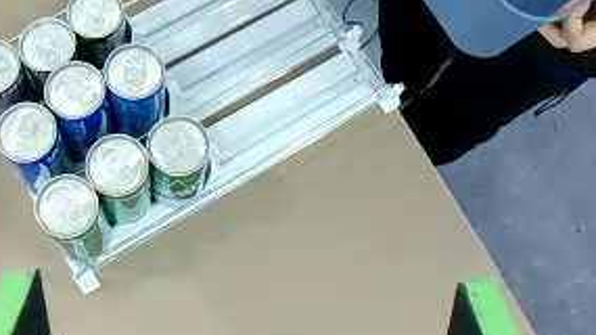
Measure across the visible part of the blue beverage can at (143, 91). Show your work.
Physical span ≈ 4.9 cm
Endpoints: (107, 91), (166, 91)
Span in the image = 166 - 107 = 59 px
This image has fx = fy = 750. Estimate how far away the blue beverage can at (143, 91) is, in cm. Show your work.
Depth = focal length · physical span / span in the image = 750 · 4.9 / 59 = 62.3 cm
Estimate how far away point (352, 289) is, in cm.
71.6
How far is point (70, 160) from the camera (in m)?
0.68
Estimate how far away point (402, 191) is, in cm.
75.6
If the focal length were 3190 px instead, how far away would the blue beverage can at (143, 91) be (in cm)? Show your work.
Depth = focal length · physical span / span in the image = 3190 · 4.9 / 59 = 264.9 cm
